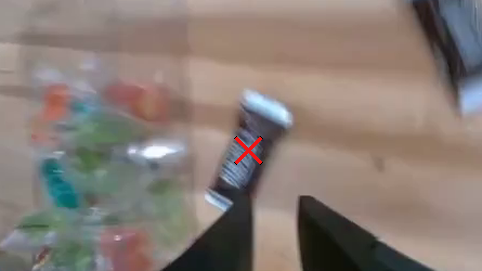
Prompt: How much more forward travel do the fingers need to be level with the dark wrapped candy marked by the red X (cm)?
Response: 11

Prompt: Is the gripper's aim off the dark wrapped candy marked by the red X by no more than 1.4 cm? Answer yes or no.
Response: No.

